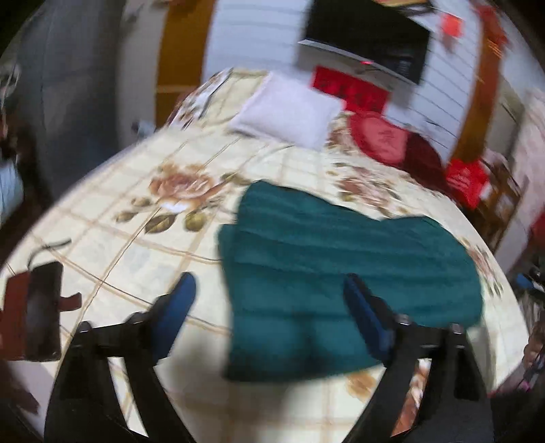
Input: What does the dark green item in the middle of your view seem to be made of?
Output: It seems to be made of soft fabric.
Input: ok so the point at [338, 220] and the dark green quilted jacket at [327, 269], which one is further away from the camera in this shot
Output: Looks like the point at [338, 220].
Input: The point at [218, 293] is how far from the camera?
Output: About 25.4 centimetres from the camera.
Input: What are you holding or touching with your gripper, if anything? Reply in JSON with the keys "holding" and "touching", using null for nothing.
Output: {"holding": null, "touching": null}
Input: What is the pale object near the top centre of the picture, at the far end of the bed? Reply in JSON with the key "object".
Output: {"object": "white pillow"}
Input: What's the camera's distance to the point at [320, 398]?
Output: It's roughly 17.1 centimetres from the lens.
